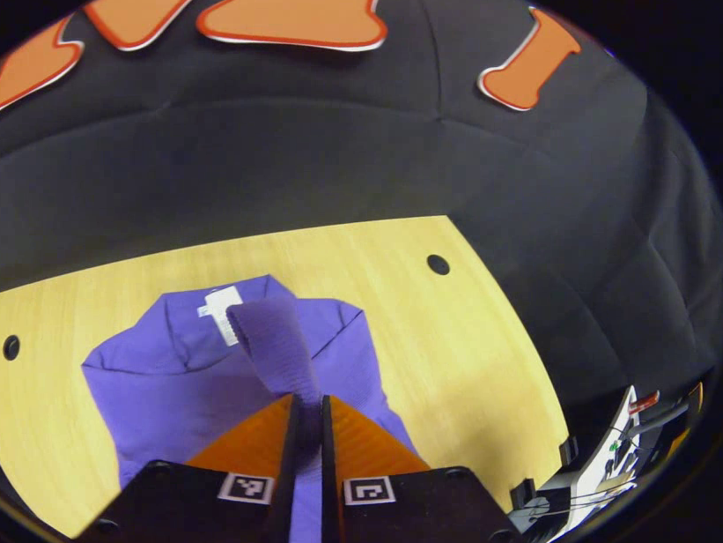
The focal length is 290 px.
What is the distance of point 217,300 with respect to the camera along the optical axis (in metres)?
0.387

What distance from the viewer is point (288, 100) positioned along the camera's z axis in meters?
0.223

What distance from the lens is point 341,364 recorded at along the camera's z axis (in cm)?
36.6

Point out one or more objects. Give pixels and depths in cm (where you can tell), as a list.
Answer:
- wooden table (452, 355): 42.2 cm
- garment (170, 390): 28.5 cm
- purple sleeve (276, 338)

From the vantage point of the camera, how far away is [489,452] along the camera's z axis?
0.335 meters

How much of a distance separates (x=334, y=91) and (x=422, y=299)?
38.5 centimetres

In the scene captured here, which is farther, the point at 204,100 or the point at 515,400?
the point at 515,400

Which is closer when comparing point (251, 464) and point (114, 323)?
point (251, 464)

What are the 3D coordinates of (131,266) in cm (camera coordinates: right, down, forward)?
(-38.5, -1.9, 36.2)

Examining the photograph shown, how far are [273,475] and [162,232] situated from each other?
398mm

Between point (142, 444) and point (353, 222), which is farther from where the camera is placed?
point (353, 222)

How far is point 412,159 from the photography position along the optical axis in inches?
15.44

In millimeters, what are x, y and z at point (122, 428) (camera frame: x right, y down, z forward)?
(-320, 247, 223)

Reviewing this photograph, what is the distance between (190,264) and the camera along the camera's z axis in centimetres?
40.4

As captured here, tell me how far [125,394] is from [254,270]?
30.9 cm

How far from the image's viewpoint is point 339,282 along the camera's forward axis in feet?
1.522

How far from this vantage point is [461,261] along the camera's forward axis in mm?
566

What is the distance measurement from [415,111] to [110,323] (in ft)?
1.847
